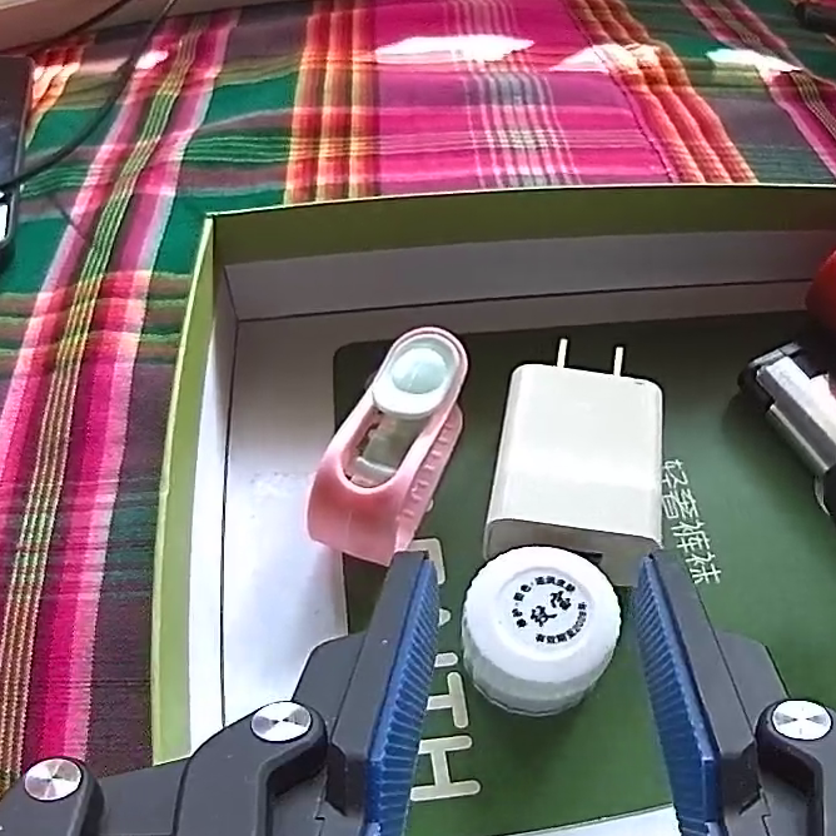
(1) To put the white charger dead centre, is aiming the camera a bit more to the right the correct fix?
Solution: yes
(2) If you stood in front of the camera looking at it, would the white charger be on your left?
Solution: yes
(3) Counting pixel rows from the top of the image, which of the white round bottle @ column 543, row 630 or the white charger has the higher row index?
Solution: the white round bottle
